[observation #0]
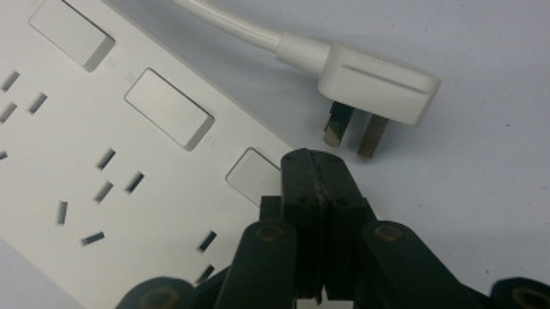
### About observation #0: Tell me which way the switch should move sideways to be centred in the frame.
right

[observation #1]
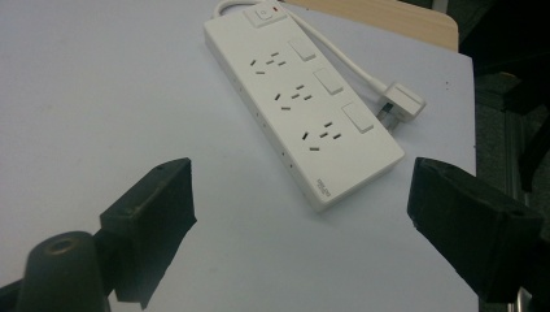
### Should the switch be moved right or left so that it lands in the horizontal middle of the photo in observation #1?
left

